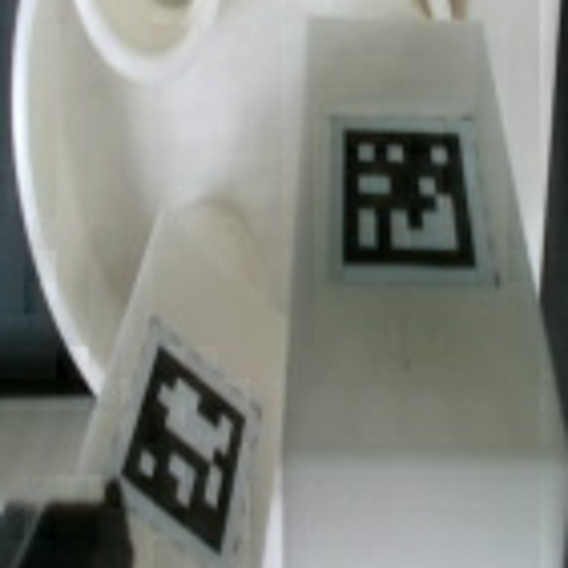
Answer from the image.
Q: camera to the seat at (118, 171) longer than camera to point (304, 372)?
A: yep
